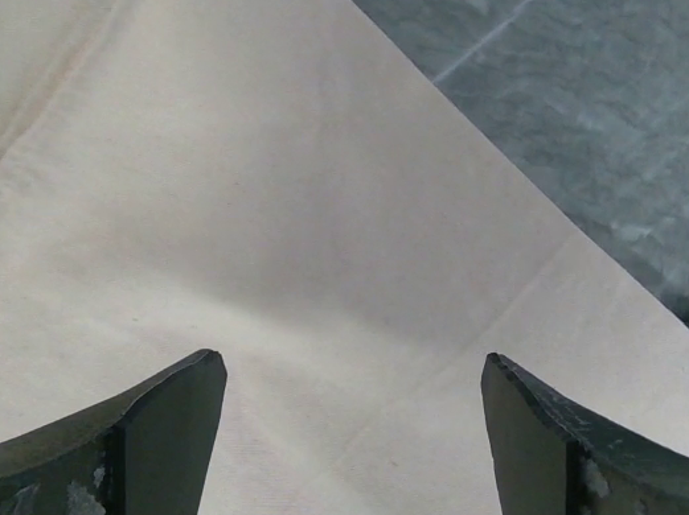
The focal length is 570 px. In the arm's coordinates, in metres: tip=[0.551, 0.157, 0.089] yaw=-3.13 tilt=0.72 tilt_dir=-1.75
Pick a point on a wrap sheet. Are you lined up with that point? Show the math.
Wrap sheet: at (225, 189)
Where the gripper would land, going straight down: (328, 308)
Error right in the image ≈ -0.036 m
Error up in the image ≈ 0.044 m
Image right, in the arm's axes = (cos(yaw), sin(yaw)) = (cos(-3.13), sin(-3.13)) = (-1.000, -0.012)
Image up, in the arm's axes = (-sin(yaw), cos(yaw)) = (0.012, -1.000)
Move = error right × image right + error up × image up = -0.036 × (-1.000, -0.012) + 0.044 × (0.012, -1.000) = (0.037, -0.044) m
Goal = tip + move = (0.551, 0.157) + (0.037, -0.044) = (0.588, 0.113) m
Length of the move = √(0.037² + (-0.044)²) = 0.057 m
Lined up (within 0.02 m)? 0.057 ≥ 0.02, so no
